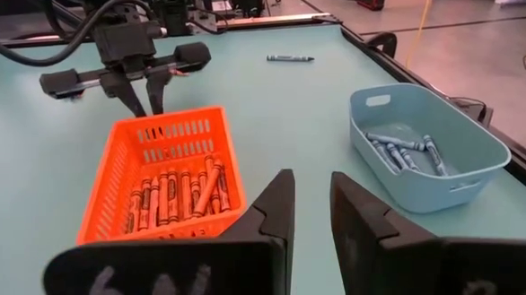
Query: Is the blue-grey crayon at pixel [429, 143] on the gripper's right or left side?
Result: right
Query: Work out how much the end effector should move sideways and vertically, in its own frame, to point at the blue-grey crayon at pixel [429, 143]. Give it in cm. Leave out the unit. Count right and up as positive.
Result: [15.3, -7.0]
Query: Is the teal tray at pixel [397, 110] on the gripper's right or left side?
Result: right
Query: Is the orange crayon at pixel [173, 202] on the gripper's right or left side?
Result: left
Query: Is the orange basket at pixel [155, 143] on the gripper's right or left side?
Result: left
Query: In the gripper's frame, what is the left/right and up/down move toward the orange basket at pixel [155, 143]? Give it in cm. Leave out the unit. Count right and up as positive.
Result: [-15.3, -6.2]
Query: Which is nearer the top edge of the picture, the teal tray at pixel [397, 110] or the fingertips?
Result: the teal tray at pixel [397, 110]
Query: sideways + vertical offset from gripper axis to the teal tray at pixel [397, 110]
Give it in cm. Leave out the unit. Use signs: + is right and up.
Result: [12.7, -4.4]
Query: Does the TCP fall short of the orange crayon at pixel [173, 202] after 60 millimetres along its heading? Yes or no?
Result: yes
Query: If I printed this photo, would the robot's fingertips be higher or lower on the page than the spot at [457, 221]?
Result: higher
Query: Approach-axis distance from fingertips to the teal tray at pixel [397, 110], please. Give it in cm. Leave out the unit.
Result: 25.9
